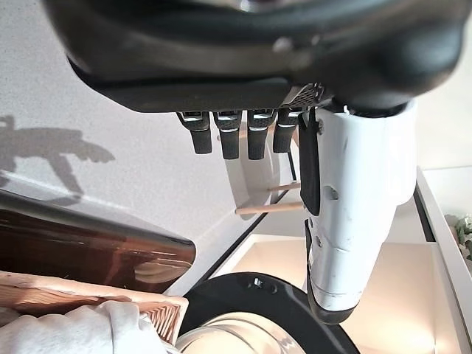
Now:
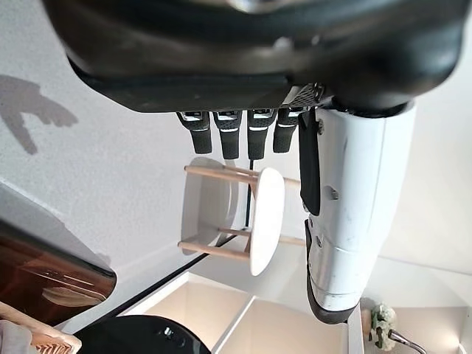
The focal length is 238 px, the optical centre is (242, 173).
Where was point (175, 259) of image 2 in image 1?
[238, 224]
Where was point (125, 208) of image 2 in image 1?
[177, 190]
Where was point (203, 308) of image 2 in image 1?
[277, 262]
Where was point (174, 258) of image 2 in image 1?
[236, 224]
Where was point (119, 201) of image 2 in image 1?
[171, 185]
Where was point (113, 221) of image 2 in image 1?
[171, 204]
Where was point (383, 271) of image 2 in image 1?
[457, 182]
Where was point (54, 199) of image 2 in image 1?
[115, 196]
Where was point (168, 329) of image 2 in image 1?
[257, 280]
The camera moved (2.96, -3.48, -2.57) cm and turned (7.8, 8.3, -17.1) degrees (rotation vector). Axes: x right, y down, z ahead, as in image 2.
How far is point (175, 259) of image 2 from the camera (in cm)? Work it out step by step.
In image 1: (238, 224)
Lens distortion: small
With the camera's turn undone = (238, 224) rotated by (-7.8, -8.3, 17.1) degrees = (182, 251)
Disparity in y = 251 - 259 = -8 px, too small to triangulate
Depth by eye ~ 99.6 cm
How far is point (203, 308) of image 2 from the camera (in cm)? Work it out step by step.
In image 1: (277, 262)
Lens distortion: small
With the camera's turn undone = (277, 262) rotated by (-7.8, -8.3, 17.1) degrees = (210, 302)
Disparity in x = 210 - 203 = 7 px, too small to triangulate
Depth by eye ~ 89.0 cm
